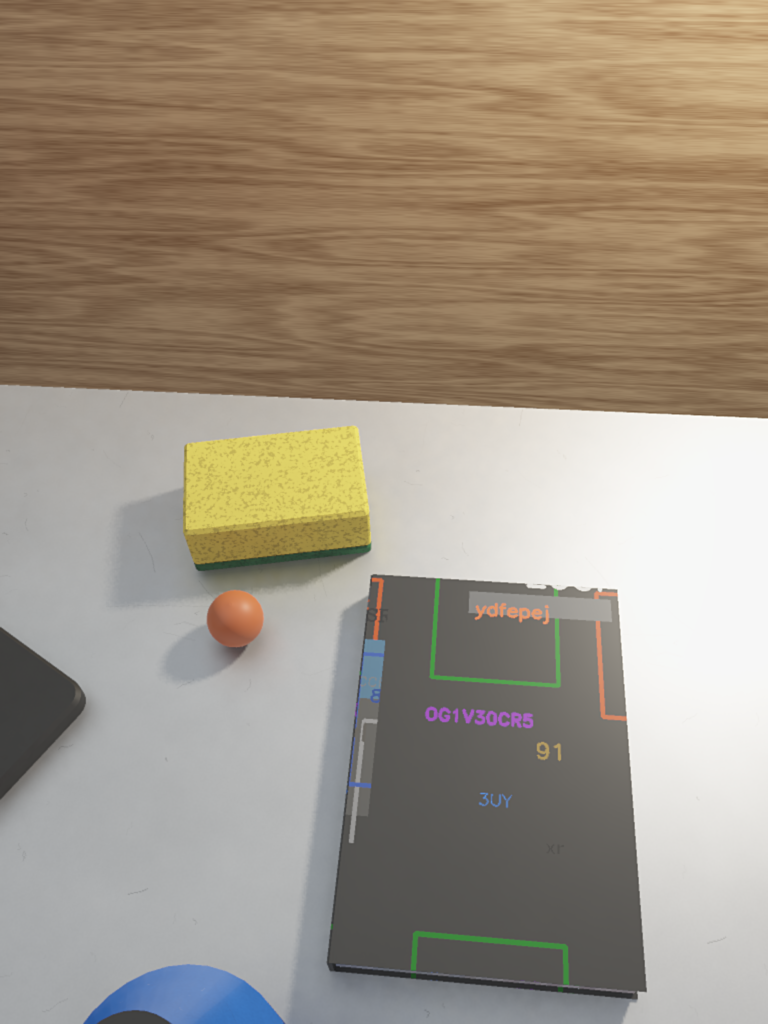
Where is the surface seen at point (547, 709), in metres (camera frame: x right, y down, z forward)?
(0.074, 0.089, 0.415)

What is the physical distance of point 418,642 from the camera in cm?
43.6

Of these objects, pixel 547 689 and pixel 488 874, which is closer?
pixel 488 874

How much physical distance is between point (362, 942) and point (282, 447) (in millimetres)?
244

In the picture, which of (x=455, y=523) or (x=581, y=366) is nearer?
(x=455, y=523)

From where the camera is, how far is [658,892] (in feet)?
1.261

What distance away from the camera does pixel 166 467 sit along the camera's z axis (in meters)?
0.528

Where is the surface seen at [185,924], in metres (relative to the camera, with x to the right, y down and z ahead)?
(-0.083, 0.172, 0.382)

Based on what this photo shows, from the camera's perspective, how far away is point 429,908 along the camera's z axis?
14.41 inches

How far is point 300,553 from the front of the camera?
1.585ft

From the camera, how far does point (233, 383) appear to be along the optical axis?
90.9cm

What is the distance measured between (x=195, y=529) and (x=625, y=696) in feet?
0.724

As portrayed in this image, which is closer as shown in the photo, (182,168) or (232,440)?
(232,440)

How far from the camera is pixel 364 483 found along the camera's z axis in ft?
1.552

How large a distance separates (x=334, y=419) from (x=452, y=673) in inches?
7.37

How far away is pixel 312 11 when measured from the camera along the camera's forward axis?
612 mm

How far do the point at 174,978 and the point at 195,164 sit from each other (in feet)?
2.013
